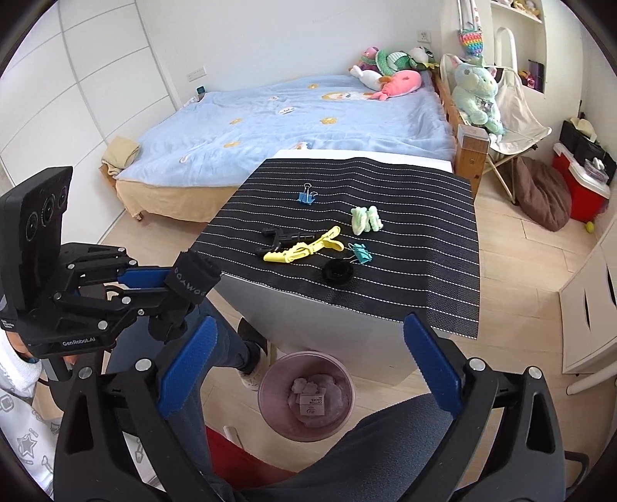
spatial distance the striped mat at pixel column 405, row 247 to the bin at pixel column 307, row 394: 49.6 centimetres
depth at the surface at column 280, row 261: 30.5 centimetres
the bin at pixel column 307, row 394 depth (from camera): 56.0 centimetres
measured depth of the striped mat at pixel column 405, row 247: 28.5 centimetres
true distance the surface at column 231, row 428 to the surface at column 449, row 189: 82.8 centimetres
